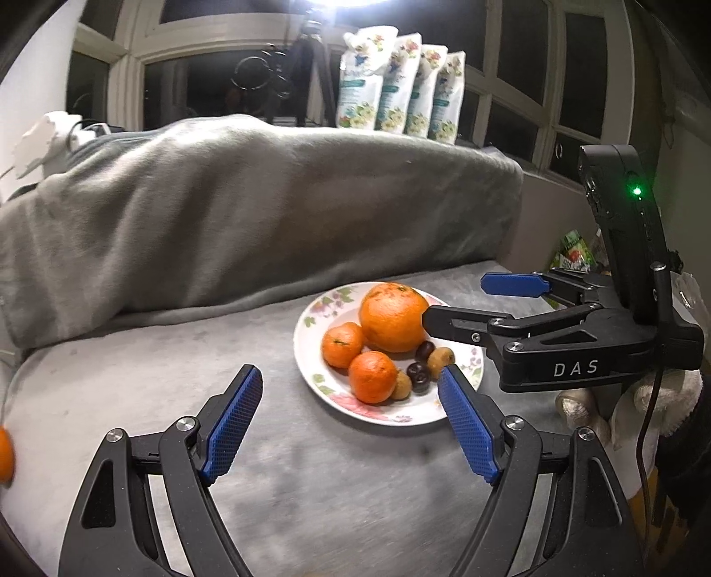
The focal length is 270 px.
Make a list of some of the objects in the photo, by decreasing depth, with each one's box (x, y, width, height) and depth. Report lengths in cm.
1. green plastic packet: [550, 230, 47, 43], 56.3 cm
2. white detergent pouch: [429, 52, 36, 92], 43.0 cm
3. white detergent pouch: [405, 45, 42, 93], 40.4 cm
4. white detergent pouch: [375, 33, 47, 101], 37.4 cm
5. white floral plate: [294, 282, 189, 144], 29.2 cm
6. orange fruit: [359, 283, 69, 70], 24.2 cm
7. gray blanket: [0, 116, 522, 232], 23.6 cm
8. small brown fruit: [427, 348, 28, 32], 23.2 cm
9. dark purple fruit: [406, 362, 25, 32], 22.7 cm
10. orange fruit: [321, 322, 43, 47], 22.7 cm
11. small brown fruit: [391, 371, 21, 29], 21.6 cm
12. orange fruit: [348, 351, 50, 53], 19.4 cm

